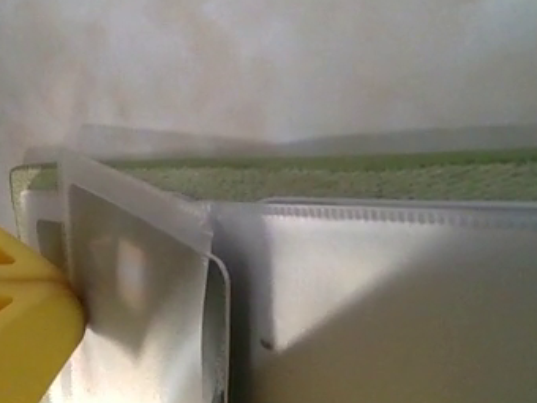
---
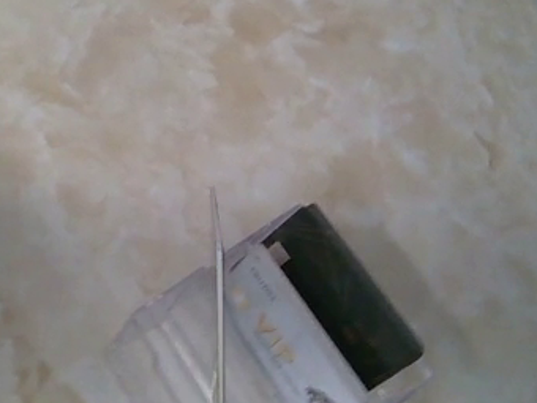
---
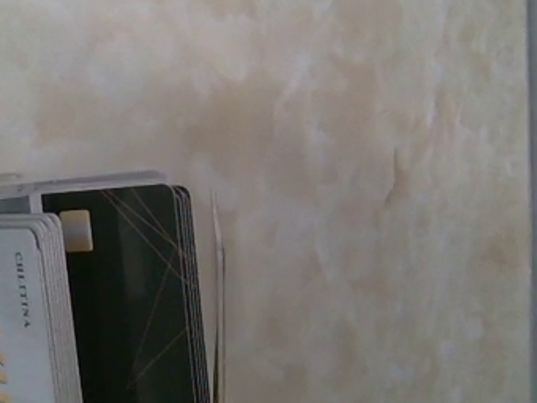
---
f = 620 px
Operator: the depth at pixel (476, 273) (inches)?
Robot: 14 inches
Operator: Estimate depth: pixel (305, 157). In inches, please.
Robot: 11 inches
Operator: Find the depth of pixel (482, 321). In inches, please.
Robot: 14 inches
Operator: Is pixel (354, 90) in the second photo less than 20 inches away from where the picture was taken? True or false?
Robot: true
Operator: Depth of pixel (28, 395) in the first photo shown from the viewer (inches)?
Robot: 5 inches
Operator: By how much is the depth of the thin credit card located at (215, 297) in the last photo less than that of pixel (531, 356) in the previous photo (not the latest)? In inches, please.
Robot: 5 inches
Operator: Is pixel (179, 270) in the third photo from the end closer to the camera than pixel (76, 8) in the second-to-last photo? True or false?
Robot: true
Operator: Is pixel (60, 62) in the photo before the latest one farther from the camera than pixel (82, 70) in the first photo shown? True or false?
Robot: true
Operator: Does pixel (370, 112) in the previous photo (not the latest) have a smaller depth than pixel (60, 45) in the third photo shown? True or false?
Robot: false
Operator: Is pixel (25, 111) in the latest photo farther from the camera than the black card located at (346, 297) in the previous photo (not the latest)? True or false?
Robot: false
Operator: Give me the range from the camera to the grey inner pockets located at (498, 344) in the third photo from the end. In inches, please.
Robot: 3 inches
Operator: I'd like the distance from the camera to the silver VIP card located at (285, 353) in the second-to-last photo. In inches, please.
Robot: 12 inches
